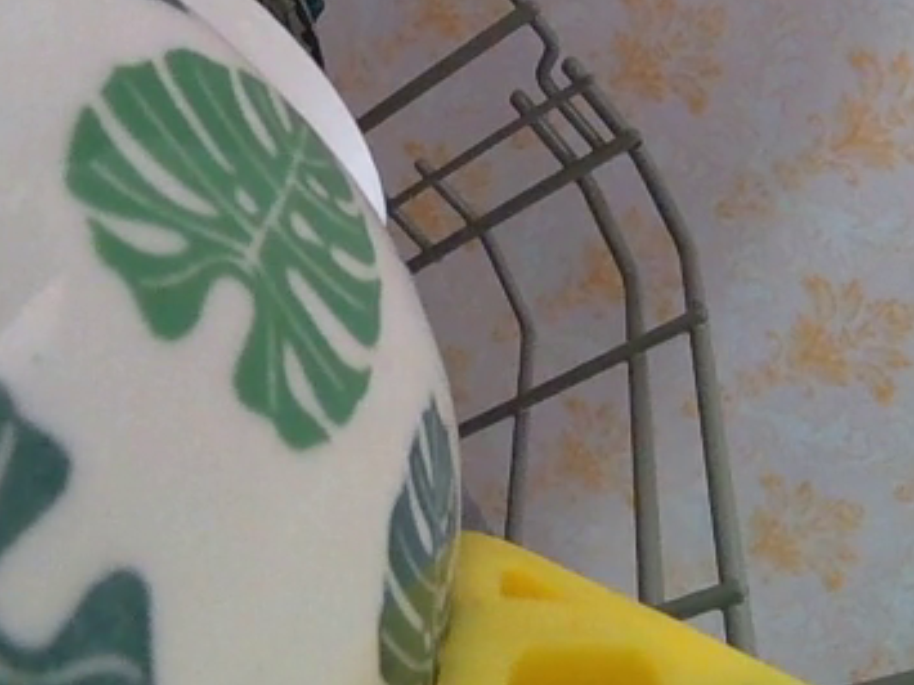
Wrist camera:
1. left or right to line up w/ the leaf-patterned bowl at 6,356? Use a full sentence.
Measured against the claw, the leaf-patterned bowl at 6,356 lies left.
